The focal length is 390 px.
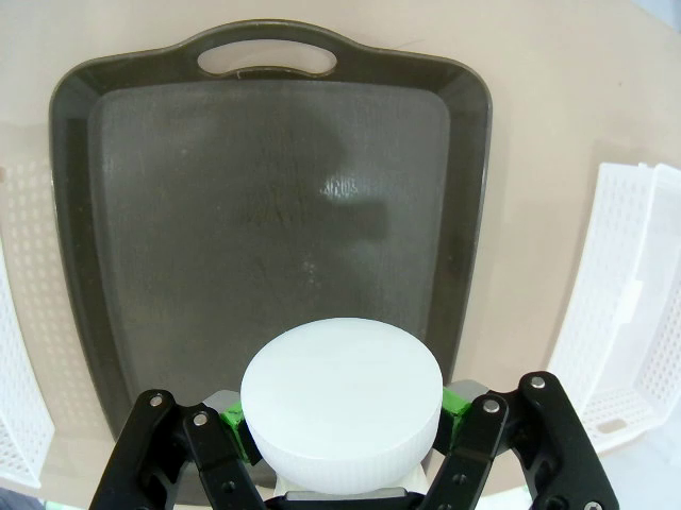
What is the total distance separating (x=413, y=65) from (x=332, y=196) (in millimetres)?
102

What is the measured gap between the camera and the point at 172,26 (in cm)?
20.1

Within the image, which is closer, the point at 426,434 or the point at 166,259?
the point at 426,434

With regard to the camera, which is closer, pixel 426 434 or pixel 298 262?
pixel 426 434

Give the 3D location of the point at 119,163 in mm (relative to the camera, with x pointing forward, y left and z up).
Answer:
(225, 150, 68)

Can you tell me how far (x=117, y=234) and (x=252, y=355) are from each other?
13.8 centimetres

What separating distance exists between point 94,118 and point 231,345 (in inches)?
7.68

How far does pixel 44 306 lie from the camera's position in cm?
25.2

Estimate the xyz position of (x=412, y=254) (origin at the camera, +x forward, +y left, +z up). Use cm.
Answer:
(28.1, -5.2, 0.7)

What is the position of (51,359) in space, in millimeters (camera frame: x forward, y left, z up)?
(269, 261, -86)

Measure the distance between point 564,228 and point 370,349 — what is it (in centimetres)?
26.7

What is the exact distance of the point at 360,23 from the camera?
8.68 inches

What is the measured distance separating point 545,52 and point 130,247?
0.349 meters

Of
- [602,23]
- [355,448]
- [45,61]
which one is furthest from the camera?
[602,23]

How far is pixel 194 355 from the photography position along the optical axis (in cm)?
28.3

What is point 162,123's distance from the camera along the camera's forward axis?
0.222 metres

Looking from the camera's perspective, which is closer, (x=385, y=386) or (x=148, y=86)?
(x=385, y=386)

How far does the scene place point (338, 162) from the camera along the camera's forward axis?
0.819 feet

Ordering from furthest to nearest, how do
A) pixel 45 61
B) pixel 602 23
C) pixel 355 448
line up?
pixel 602 23 > pixel 45 61 > pixel 355 448

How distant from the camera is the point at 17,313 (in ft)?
0.815

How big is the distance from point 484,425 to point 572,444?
0.98 inches

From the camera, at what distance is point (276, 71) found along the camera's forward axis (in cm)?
22.1

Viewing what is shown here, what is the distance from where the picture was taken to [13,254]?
0.231 metres
